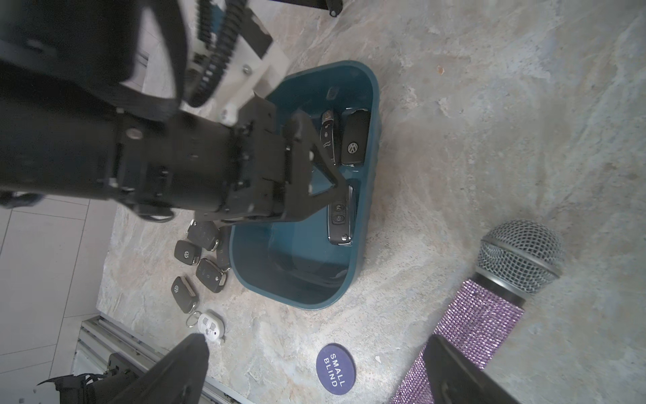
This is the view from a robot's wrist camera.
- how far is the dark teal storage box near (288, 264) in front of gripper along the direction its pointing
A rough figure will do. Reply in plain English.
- Counting only the direction the gripper points, the dark teal storage box near (288, 264) is ahead of the jaw tips by 19 centimeters.
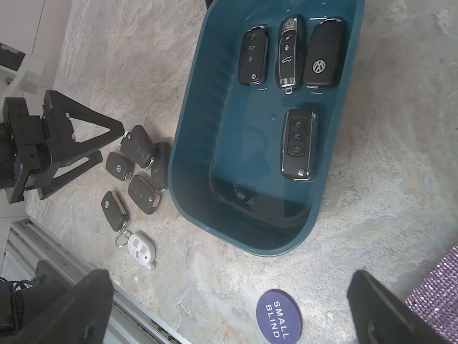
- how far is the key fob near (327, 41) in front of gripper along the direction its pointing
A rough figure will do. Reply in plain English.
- Counting only the direction the gripper points, the key fob near (327, 41) is ahead of the jaw tips by 20 centimeters.
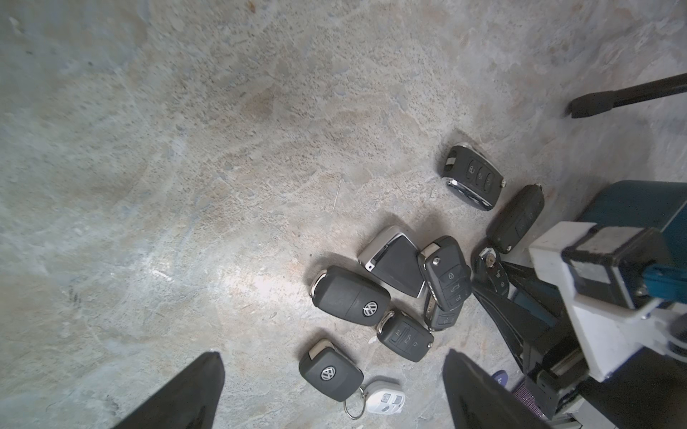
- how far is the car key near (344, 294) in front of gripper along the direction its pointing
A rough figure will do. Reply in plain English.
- Counting only the direction the gripper points, the car key near (344, 294) is ahead of the jaw tips by 7 centimeters.
